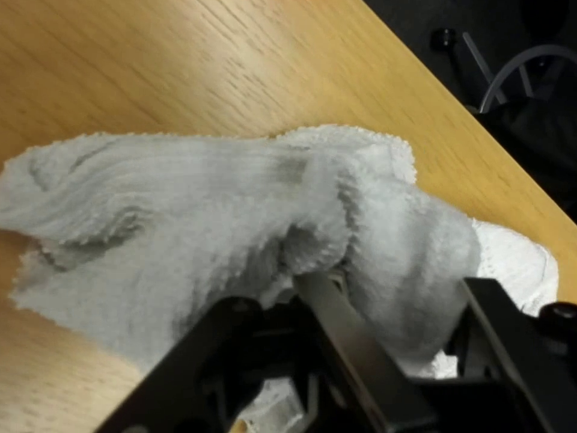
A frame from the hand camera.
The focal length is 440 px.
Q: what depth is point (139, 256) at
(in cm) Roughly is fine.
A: 14 cm or so.
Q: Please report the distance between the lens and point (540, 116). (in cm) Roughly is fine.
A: Maybe 69 cm.
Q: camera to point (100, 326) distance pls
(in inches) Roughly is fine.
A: Maybe 5 in.
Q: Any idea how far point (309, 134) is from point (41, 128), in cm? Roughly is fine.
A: Roughly 9 cm.
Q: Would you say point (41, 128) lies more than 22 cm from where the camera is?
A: Nope.
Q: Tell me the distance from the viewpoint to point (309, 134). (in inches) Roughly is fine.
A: That's 7 in.
